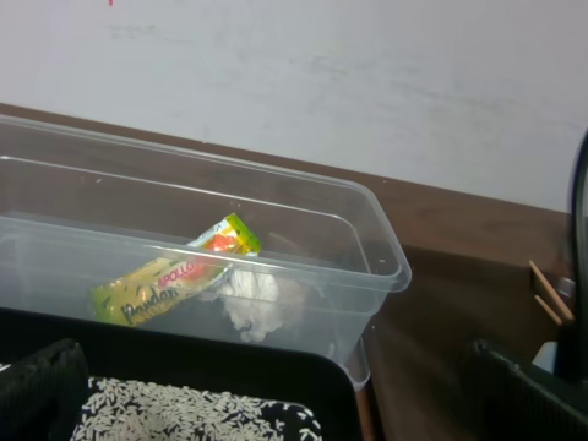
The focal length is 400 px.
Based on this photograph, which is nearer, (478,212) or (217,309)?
(217,309)

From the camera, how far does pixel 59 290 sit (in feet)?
0.754

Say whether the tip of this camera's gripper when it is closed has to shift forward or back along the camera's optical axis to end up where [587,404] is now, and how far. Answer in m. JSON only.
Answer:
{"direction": "back", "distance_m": 0.031}

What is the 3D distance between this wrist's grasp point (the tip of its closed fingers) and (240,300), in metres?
0.145

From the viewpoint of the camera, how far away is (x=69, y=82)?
53.7 centimetres

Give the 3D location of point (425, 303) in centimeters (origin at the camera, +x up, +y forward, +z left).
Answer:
(-8.0, 38.9, -12.6)

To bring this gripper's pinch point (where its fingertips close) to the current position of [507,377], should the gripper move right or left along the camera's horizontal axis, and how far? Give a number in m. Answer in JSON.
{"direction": "right", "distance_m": 0.047}

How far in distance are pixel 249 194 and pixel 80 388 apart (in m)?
0.251

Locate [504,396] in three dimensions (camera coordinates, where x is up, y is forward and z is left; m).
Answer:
(-0.034, 0.079, -0.041)

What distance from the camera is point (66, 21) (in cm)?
49.8

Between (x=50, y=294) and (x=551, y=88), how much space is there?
26.26 inches

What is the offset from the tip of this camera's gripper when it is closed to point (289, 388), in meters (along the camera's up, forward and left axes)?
(-0.075, 0.163, -0.003)

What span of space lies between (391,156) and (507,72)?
191 mm

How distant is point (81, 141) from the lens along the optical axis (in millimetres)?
302

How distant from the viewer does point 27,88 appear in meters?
0.538

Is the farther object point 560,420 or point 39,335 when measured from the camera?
point 39,335

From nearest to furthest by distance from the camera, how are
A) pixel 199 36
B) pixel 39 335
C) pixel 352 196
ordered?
pixel 39 335
pixel 352 196
pixel 199 36

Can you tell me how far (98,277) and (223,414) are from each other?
0.370 feet

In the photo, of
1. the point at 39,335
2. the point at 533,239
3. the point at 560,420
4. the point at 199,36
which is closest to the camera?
the point at 560,420

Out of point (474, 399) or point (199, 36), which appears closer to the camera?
point (474, 399)

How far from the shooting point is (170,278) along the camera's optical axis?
0.741 feet

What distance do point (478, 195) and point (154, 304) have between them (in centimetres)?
58.6

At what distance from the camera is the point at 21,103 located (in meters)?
0.548

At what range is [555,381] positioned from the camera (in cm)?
7.1

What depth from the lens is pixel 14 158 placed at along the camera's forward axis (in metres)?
0.302

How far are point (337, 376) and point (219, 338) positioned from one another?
0.078 meters

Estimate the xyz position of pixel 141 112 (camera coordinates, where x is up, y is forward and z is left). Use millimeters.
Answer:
(157, 563, 221)
